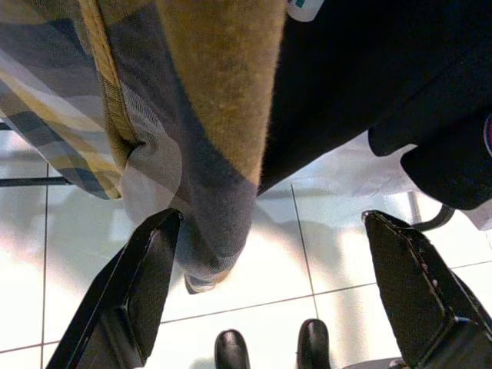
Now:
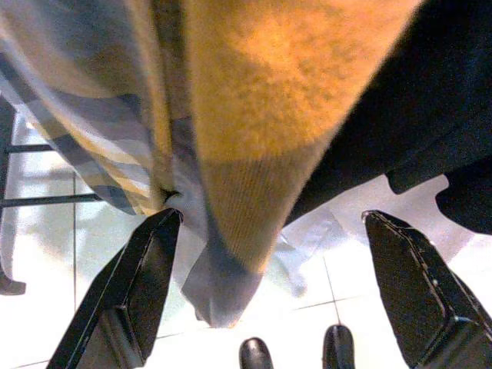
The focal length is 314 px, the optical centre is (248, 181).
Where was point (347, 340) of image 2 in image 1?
[323, 335]
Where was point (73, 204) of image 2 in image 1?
[37, 188]
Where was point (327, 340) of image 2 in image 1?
[302, 334]
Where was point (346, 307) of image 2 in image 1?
[324, 300]
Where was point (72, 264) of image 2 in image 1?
[35, 252]
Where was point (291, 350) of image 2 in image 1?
[267, 343]
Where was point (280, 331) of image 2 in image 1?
[257, 324]
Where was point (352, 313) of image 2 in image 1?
[330, 306]
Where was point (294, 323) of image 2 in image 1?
[271, 316]
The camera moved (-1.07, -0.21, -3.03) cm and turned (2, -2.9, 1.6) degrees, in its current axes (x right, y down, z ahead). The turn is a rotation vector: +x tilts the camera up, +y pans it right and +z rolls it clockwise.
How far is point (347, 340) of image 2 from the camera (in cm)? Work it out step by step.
Match in image 1: (323, 335)
Lens distortion: small
Without the rotation = (323, 335) rotated by (-2, 2.9, -1.6) degrees = (346, 349)
Disparity in y = 349 - 340 = 9 px, too small to triangulate
Depth ≈ 66.5 cm
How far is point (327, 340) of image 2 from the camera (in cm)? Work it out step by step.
Match in image 1: (302, 334)
Lens distortion: small
Without the rotation = (302, 334) rotated by (-2, 2.9, -1.6) degrees = (324, 348)
Disparity in y = 348 - 340 = 8 px, too small to triangulate
Depth ≈ 66.0 cm
